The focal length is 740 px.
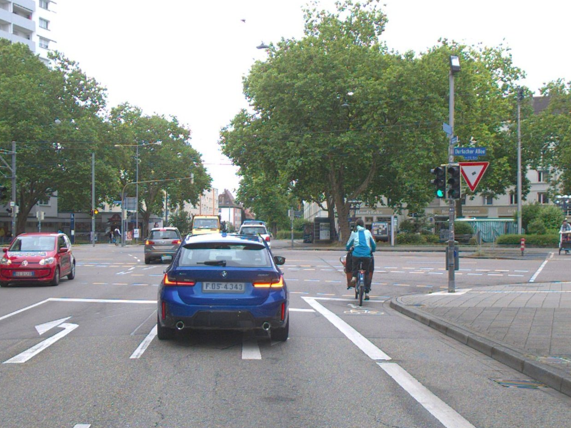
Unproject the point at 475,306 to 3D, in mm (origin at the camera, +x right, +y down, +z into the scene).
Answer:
(3631, 1676, 14259)

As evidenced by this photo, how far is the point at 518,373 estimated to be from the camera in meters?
8.41

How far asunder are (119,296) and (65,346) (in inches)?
308

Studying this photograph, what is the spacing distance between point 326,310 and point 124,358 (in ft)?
22.0

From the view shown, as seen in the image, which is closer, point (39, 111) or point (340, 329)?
point (340, 329)

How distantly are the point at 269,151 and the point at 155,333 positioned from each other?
51.9 m

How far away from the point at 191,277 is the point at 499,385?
3850 mm

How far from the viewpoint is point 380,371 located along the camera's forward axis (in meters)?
8.28

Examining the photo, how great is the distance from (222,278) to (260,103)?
5563 centimetres

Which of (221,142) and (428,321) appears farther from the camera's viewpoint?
(221,142)

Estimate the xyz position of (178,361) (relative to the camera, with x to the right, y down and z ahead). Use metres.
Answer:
(-1.26, 1.66, 8.64)

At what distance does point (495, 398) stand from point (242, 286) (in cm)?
350

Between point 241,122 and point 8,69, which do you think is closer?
point 241,122

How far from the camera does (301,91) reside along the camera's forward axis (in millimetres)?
59749

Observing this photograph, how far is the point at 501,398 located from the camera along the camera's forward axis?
22.9 feet

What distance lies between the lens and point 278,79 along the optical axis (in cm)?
6074

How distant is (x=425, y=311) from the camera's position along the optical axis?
1369cm

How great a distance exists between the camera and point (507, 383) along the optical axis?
25.9ft

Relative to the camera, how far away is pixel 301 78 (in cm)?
5967

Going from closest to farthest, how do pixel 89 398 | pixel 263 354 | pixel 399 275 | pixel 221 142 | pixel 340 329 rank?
pixel 89 398 < pixel 263 354 < pixel 340 329 < pixel 399 275 < pixel 221 142

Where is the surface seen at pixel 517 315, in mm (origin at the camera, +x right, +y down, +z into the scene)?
(3901, 1624, 12555)

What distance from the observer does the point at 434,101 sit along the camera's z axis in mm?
60008

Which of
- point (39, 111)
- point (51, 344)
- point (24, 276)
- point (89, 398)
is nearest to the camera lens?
point (89, 398)
